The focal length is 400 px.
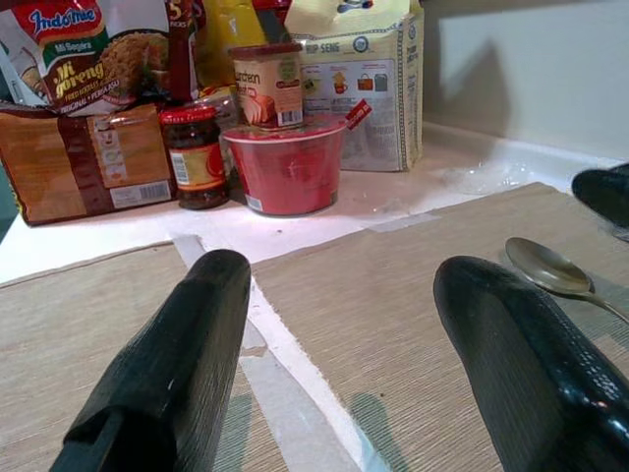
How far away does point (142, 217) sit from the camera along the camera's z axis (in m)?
0.453

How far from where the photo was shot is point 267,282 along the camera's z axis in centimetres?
30.7

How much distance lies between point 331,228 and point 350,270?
84mm

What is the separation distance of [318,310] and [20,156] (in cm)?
37.7

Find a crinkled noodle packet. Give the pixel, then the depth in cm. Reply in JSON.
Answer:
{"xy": [83, 49], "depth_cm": 40.5}

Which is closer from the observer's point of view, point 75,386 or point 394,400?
point 394,400

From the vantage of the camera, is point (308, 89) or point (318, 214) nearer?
point (318, 214)

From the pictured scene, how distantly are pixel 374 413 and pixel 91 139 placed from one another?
41.2 cm

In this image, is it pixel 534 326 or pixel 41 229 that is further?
pixel 41 229

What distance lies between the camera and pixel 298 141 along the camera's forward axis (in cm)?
37.9

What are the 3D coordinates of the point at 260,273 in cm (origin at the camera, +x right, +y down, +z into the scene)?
(-4.7, 3.2, 32.0)

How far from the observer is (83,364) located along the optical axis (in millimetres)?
239

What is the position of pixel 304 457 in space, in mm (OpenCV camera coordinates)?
(-7, 101, 176)

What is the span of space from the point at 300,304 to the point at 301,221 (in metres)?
0.145

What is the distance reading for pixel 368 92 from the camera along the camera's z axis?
0.476m

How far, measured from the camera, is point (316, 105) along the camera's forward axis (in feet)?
1.681

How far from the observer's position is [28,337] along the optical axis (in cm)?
26.6

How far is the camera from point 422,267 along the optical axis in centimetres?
30.8
